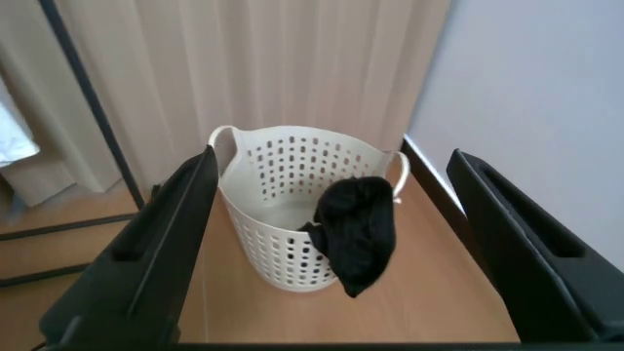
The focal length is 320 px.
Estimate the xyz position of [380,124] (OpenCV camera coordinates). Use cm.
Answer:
(28.2, -20.0, 125.1)

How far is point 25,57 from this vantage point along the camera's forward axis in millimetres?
735

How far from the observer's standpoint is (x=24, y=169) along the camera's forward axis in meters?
0.939

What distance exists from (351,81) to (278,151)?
359mm

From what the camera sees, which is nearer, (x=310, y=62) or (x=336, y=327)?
(x=336, y=327)

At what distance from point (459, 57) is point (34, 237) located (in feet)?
4.643

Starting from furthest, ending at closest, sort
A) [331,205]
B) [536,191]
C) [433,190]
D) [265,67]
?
[433,190] → [265,67] → [536,191] → [331,205]

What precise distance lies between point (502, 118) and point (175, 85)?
917 mm

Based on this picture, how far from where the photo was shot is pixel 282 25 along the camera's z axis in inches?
34.18

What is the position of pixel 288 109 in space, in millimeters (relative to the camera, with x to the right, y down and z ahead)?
(-71, -222, 1082)

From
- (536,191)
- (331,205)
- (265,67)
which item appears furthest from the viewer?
(265,67)

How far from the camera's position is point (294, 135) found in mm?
932

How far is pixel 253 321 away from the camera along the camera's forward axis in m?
0.834

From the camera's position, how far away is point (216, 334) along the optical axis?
80.2 centimetres

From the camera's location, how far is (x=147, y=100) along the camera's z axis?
0.938 metres

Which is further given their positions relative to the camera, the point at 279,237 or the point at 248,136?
the point at 248,136

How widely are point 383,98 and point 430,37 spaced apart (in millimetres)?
251

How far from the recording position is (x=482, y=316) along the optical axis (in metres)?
0.883

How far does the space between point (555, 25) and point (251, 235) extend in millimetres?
815

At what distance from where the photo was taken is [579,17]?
638mm

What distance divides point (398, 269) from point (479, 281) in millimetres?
248

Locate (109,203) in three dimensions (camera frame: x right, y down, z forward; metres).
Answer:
(-0.689, 0.097, 1.089)

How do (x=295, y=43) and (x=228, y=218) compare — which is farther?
(x=228, y=218)
